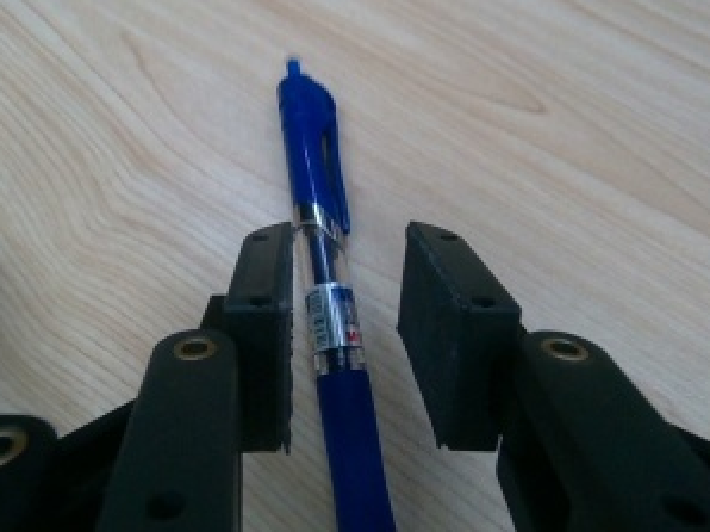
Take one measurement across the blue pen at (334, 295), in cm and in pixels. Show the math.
Physical size: about 1.0 cm
Edge pixels: (306, 300), (351, 293)
Size in the image = sqrt((351 - 306)^2 + (300 - 293)^2) = 46 px
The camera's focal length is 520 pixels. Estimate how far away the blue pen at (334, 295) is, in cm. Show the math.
Distance = focal length * physical size / size in the image = 520 * 1.0 / 46 = 11.3 cm
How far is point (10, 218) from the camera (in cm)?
14.0
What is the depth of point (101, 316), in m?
0.128
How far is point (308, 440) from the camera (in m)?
0.115
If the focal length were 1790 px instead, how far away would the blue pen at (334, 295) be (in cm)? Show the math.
Distance = focal length * physical size / size in the image = 1790 * 1.0 / 46 = 38.9 cm
